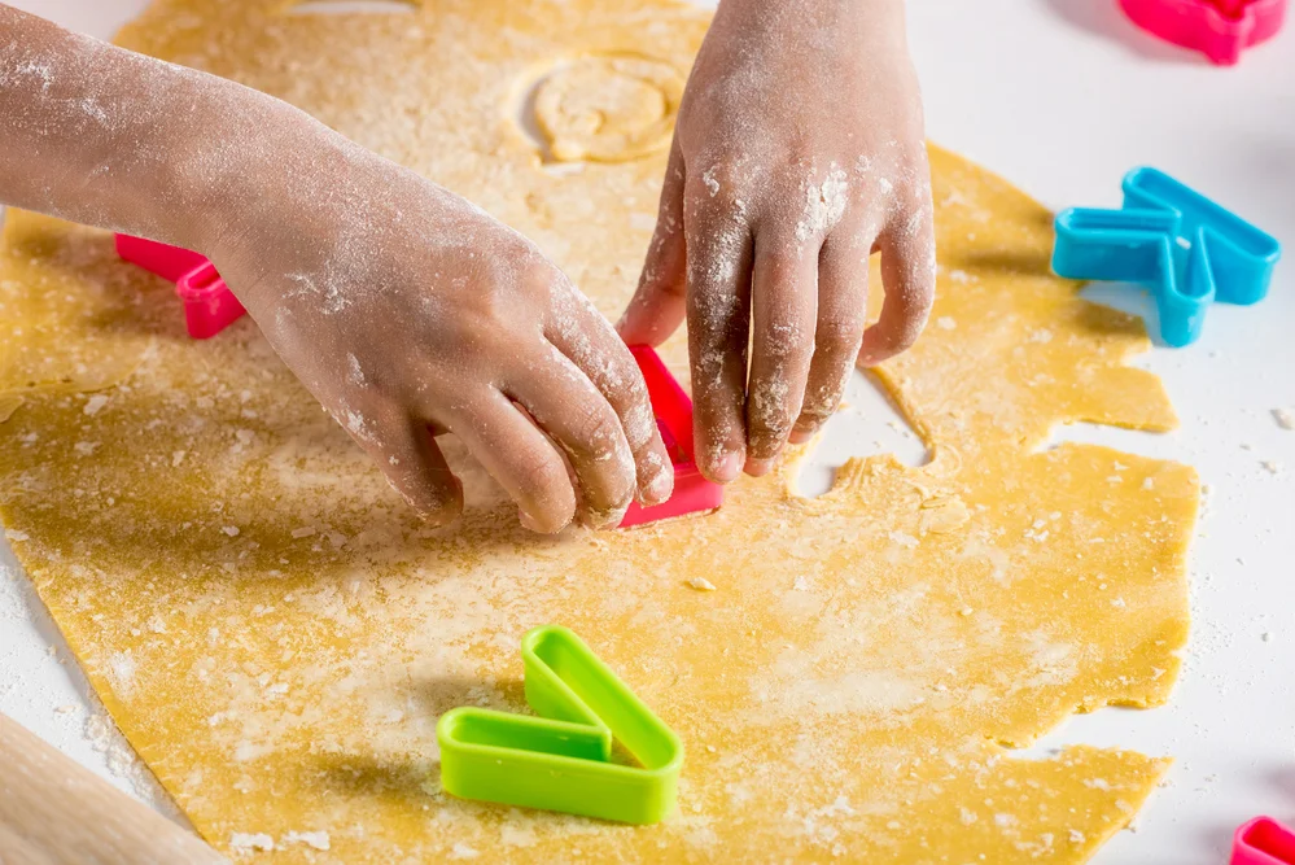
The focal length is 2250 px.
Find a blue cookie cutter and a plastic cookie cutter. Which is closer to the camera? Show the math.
Blue cookie cutter: at (1169, 250), depth ~ 55.9 cm
Plastic cookie cutter: at (565, 742), depth ~ 44.8 cm
Compare the depths: 44.8 < 55.9
Closer to the camera: plastic cookie cutter
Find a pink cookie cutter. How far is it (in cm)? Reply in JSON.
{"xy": [674, 445], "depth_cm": 50.8}
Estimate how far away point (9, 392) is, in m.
0.535
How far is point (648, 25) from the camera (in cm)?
65.5
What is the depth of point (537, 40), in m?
0.651
